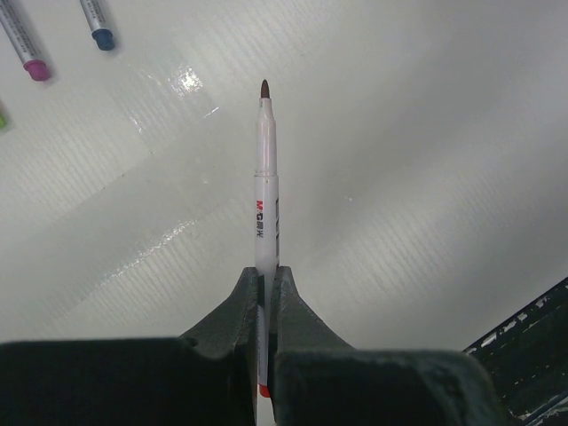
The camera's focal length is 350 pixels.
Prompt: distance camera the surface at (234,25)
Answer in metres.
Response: The range from the camera to the surface at (234,25) is 0.200 metres.

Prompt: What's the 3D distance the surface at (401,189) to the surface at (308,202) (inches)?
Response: The distance from the surface at (401,189) to the surface at (308,202) is 2.3 inches.

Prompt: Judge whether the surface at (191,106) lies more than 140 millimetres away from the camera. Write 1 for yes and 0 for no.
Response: 1

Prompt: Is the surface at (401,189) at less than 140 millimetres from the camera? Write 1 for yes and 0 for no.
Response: 0

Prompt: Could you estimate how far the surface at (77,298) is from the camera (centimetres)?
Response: The distance from the camera to the surface at (77,298) is 20.4 centimetres.

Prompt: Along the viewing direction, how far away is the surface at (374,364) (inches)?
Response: Along the camera's viewing axis, the surface at (374,364) is 1.3 inches out.

